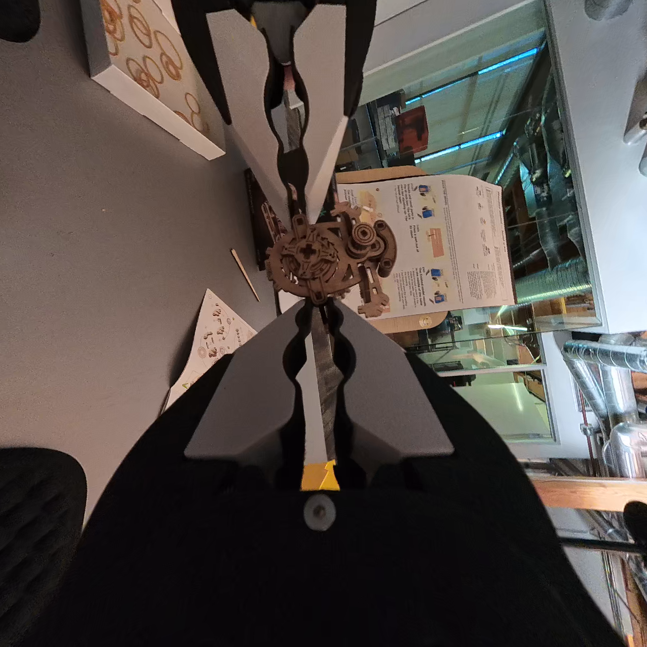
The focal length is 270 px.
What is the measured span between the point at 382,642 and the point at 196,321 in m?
0.38

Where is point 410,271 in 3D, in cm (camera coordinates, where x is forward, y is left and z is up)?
(54.8, -17.7, 10.5)

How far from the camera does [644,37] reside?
82.89 inches

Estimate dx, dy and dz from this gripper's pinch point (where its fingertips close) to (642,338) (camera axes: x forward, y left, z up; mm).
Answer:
(2340, -2934, -151)

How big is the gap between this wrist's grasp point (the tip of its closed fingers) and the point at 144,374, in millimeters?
244

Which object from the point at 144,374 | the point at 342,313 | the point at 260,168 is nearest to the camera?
the point at 342,313

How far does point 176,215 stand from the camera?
1.177ft

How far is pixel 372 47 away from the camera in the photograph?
2.66 metres

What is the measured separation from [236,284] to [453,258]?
16.79 inches

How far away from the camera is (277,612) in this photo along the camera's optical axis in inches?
1.56

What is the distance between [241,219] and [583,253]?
372.9 cm

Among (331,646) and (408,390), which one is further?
(408,390)

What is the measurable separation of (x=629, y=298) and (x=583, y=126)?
4.786ft

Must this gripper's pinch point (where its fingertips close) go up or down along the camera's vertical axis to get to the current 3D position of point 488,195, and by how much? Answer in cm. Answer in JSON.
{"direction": "up", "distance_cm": 27.3}

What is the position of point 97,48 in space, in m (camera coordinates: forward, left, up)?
(0.270, 0.225, 0.274)

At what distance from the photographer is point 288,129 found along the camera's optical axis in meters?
2.89

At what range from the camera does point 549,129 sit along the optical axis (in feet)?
9.97

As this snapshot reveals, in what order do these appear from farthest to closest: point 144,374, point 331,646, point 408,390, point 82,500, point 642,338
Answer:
point 642,338 > point 144,374 > point 82,500 > point 408,390 > point 331,646

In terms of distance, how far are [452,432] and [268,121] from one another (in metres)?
0.16

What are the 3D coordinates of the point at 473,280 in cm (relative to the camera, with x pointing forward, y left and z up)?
(55.3, -30.5, 8.7)

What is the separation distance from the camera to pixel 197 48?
12.6cm

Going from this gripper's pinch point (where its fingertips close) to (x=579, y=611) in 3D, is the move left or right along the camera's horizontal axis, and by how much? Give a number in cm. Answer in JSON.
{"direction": "right", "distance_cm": 4.1}

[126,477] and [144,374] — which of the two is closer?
[126,477]

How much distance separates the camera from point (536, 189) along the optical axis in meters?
3.63

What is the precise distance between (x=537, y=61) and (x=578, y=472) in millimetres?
5038

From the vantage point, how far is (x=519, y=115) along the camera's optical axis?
3897 millimetres
